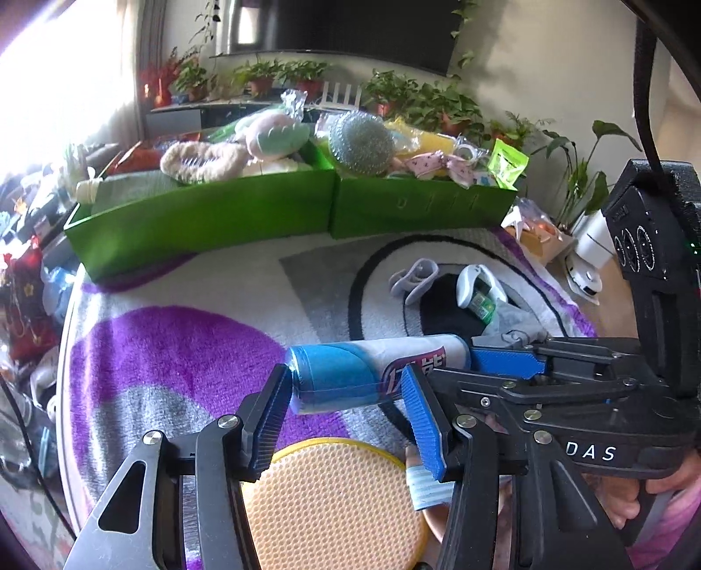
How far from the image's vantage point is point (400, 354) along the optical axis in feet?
0.434

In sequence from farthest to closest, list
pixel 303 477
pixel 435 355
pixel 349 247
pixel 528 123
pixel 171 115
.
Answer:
pixel 171 115
pixel 528 123
pixel 349 247
pixel 435 355
pixel 303 477

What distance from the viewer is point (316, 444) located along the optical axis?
130 millimetres

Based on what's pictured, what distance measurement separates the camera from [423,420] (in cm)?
8.5

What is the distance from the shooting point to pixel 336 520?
10.3 cm

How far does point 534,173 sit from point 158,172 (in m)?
1.699

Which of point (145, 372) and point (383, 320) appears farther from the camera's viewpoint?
point (383, 320)

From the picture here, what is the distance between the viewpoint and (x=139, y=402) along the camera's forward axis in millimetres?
130

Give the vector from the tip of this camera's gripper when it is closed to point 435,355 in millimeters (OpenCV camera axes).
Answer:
(49, -4, 12)

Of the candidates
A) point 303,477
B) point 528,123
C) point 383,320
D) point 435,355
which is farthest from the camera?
point 528,123

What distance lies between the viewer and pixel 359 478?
0.120m

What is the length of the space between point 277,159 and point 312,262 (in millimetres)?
128

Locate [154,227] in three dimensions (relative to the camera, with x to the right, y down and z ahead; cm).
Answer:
(-16.6, -6.1, 18.2)

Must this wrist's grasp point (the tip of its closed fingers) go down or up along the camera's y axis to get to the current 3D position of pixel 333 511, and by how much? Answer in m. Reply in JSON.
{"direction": "down", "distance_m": 0.072}

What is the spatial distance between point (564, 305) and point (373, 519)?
322mm

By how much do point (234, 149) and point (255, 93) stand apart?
5.334 ft

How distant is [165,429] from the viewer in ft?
0.411

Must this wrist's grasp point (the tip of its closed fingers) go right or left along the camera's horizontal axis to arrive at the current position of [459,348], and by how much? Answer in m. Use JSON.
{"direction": "right", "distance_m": 0.068}

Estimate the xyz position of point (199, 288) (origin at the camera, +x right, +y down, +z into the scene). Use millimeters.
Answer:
(-123, -9, 199)

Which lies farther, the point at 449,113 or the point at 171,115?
the point at 171,115

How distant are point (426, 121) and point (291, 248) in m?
1.280

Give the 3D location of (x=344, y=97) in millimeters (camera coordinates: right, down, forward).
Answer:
(-23, -1166, 1244)

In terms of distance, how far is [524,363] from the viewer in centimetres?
14.6

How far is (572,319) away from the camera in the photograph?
24.8 cm

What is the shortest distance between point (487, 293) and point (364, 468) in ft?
0.623

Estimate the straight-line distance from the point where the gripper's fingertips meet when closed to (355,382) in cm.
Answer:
1.3

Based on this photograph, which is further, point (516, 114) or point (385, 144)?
point (516, 114)
